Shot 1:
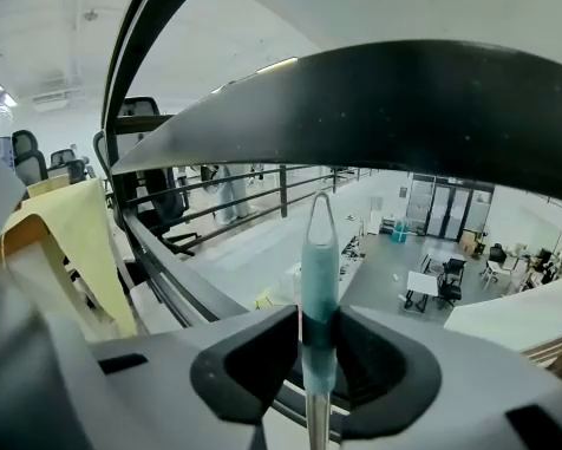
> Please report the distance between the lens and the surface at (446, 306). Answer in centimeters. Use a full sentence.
Seen from the camera, the surface at (446, 306) lies at a depth of 279.4 cm.
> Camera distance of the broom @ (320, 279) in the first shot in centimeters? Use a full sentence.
The range from the camera to the broom @ (320, 279) in the first shot is 9.3 cm.
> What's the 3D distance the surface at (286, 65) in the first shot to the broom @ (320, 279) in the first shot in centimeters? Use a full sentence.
The segment joining the surface at (286, 65) in the first shot and the broom @ (320, 279) in the first shot has a length of 9.4 cm.
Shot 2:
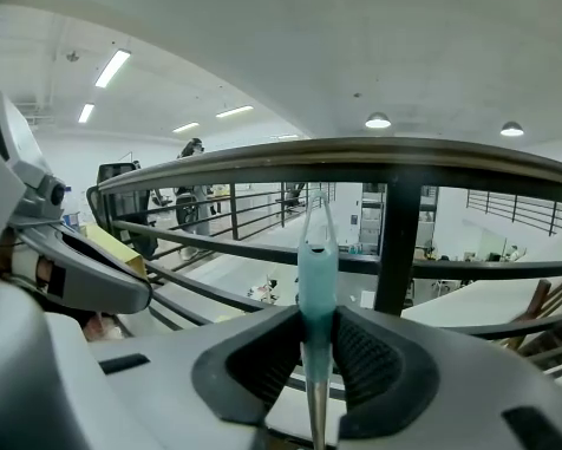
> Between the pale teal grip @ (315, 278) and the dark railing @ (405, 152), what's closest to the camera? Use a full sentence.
Between the dark railing @ (405, 152) and the pale teal grip @ (315, 278), the nearer to the camera turns out to be the pale teal grip.
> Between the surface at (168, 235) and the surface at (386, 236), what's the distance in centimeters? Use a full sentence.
The actual distance between the surface at (168, 235) and the surface at (386, 236) is close to 65.9 cm.
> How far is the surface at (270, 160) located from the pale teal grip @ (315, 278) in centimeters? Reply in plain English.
Straight-line distance, the surface at (270, 160) to the pale teal grip @ (315, 278): 28.9 cm.
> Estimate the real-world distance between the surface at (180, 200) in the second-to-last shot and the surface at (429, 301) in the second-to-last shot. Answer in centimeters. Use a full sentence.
The distance of the surface at (180, 200) in the second-to-last shot from the surface at (429, 301) in the second-to-last shot is about 488.3 cm.
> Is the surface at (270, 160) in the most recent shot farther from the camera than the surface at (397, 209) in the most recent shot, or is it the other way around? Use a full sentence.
Ranking the surface at (270, 160) in the most recent shot and the surface at (397, 209) in the most recent shot by depth, the farther comes out as the surface at (270, 160) in the most recent shot.
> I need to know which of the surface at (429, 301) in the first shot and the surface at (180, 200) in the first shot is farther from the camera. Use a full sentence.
Between the surface at (180, 200) in the first shot and the surface at (429, 301) in the first shot, the one that lies farther from the camera is the surface at (429, 301) in the first shot.
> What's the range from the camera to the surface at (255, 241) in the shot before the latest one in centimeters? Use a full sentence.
Seen from the camera, the surface at (255, 241) in the shot before the latest one lies at a depth of 147.0 cm.
